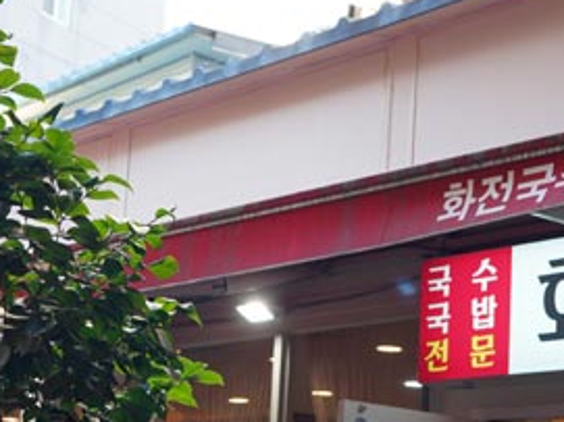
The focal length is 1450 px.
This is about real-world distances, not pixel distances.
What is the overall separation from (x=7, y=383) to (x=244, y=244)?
325 cm

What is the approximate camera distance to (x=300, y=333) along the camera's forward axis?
8.88 metres

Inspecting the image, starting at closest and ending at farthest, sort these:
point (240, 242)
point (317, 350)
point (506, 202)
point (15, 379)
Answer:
1. point (15, 379)
2. point (506, 202)
3. point (240, 242)
4. point (317, 350)

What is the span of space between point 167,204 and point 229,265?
2452 millimetres

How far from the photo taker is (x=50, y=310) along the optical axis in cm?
418

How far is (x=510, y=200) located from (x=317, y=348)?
313 cm

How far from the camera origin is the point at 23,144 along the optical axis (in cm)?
420

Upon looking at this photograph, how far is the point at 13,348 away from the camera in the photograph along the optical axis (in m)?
4.09

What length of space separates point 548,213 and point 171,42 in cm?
603

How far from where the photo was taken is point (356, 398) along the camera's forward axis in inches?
332

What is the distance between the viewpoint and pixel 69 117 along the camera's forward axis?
433 inches

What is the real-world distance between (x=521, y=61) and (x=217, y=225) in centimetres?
178

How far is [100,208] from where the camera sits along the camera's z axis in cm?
1004

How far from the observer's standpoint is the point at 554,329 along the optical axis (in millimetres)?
6734

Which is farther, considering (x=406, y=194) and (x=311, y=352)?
(x=311, y=352)

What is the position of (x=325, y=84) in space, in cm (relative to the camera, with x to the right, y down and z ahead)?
(26, -75, 861)

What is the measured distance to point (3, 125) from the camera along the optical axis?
4.19 metres

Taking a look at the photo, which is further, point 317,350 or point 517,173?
point 317,350

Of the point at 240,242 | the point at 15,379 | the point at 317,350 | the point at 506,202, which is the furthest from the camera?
the point at 317,350

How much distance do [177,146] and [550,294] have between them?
11.6 ft

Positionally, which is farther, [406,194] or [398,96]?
[398,96]

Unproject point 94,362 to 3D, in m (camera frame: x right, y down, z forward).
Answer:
(-0.55, 0.45, 4.27)

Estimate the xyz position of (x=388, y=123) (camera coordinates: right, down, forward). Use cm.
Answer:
(60, -49, 819)
